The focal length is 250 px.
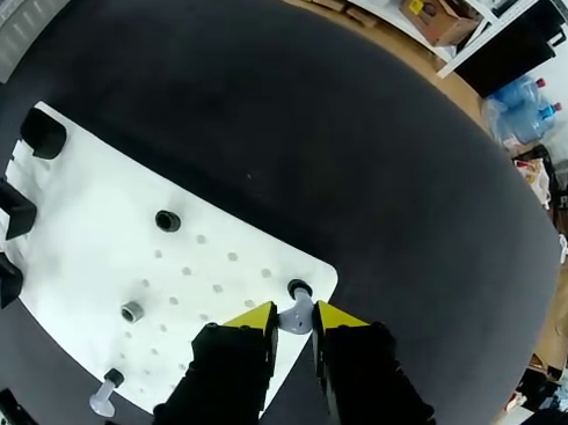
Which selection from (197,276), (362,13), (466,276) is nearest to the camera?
(197,276)

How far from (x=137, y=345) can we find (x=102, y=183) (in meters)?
0.103

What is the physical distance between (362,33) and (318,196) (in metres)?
1.409

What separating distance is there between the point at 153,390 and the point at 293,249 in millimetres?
137

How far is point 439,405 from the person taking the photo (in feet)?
0.444

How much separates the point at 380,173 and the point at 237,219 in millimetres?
93

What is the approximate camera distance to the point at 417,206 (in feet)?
0.486

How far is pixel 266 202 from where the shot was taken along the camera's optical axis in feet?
0.455

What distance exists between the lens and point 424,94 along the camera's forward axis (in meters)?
0.160

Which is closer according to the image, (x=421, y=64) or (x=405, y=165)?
(x=405, y=165)

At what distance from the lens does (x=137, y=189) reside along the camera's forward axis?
0.127 metres

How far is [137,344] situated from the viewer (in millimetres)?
116

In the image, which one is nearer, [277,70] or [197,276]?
[197,276]

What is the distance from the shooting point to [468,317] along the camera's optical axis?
0.145 m

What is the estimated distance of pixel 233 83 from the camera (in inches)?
5.68

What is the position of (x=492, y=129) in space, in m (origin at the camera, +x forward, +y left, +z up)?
(1.046, -1.274, 0.533)

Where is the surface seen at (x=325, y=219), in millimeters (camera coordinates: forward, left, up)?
(141, -24, -4)
